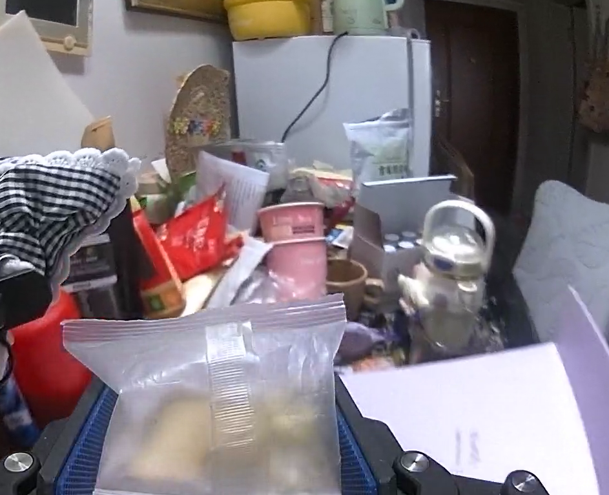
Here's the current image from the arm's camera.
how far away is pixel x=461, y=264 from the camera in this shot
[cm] 45.0
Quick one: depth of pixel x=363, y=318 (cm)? 59.1
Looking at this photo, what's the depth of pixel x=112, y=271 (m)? 0.400
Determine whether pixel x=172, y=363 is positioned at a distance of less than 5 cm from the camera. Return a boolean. false
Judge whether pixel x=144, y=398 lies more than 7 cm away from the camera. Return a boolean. true
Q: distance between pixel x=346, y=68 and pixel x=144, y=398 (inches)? 37.8
